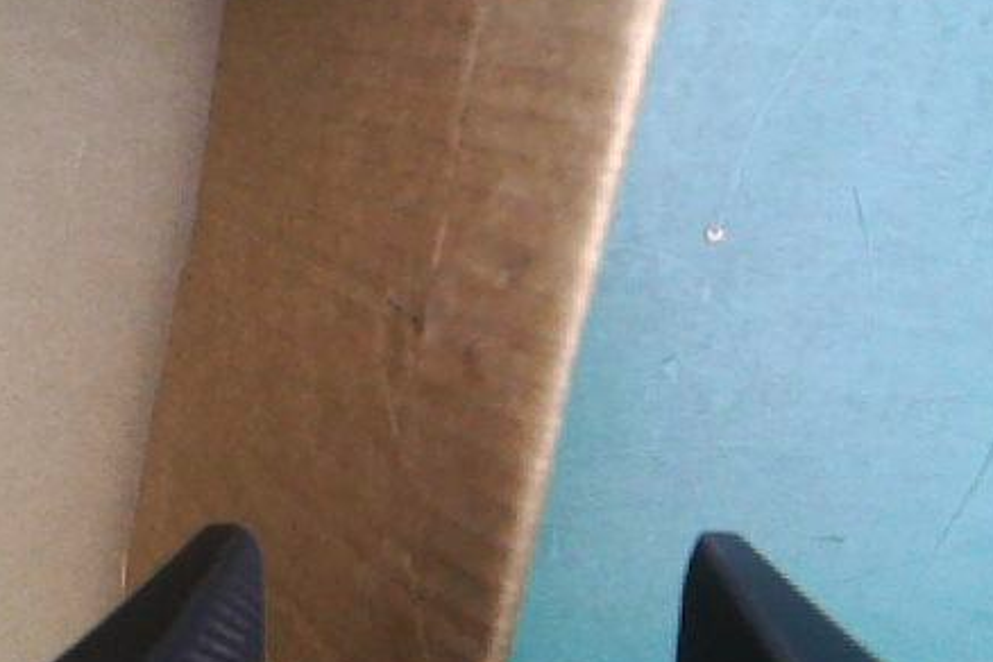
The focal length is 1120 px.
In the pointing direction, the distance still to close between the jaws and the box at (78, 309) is 0.097m.
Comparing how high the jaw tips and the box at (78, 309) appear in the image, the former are lower.
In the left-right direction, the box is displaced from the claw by 0.074m left.
